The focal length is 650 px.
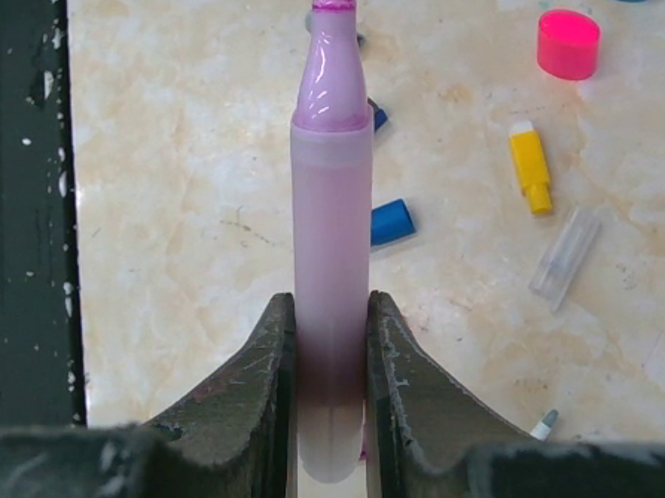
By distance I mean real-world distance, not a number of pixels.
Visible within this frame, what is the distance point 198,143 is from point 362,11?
108mm

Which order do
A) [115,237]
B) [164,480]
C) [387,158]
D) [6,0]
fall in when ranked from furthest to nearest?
[6,0] > [115,237] > [387,158] > [164,480]

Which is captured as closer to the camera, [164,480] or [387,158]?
[164,480]

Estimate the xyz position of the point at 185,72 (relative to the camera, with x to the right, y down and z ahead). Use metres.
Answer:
(-0.080, -0.096, 0.348)

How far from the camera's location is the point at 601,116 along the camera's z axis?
0.277 meters

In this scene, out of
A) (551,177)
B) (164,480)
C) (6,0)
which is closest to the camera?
(164,480)

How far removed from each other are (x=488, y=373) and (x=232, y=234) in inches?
5.42

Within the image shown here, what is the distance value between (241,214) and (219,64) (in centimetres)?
8.6

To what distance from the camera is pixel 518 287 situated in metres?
0.273

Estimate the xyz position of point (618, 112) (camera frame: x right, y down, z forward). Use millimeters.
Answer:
(126, -60, 275)

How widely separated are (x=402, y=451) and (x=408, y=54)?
0.270 m

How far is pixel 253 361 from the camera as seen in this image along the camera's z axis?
4.05 inches

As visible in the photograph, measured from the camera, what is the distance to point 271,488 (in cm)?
7.0

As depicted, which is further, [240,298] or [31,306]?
[31,306]

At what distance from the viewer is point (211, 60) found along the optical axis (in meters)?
0.344

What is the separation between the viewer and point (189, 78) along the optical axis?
346 millimetres

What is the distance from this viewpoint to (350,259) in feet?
0.378

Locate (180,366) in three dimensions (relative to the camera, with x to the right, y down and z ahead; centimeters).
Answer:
(-7.2, 5.6, 31.1)

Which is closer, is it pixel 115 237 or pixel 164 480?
pixel 164 480

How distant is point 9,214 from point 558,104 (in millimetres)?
293

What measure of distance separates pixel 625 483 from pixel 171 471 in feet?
0.088

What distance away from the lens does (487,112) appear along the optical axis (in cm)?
29.2

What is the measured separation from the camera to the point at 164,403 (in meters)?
0.309
